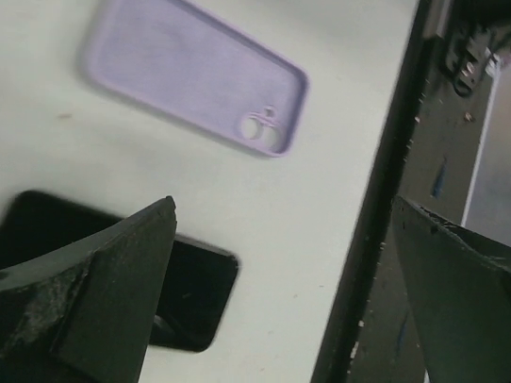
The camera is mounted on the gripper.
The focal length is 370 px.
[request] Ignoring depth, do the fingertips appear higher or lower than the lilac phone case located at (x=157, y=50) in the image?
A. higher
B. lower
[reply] B.
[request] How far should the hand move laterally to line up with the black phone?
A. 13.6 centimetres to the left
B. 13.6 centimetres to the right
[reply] A.
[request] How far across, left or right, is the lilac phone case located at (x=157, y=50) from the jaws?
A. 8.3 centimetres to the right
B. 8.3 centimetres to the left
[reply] B.
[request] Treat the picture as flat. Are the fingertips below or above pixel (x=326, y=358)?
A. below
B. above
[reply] B.
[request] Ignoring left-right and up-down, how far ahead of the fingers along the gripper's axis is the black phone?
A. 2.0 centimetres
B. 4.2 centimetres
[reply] A.
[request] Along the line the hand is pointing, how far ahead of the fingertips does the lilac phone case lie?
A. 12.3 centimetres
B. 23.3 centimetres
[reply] A.
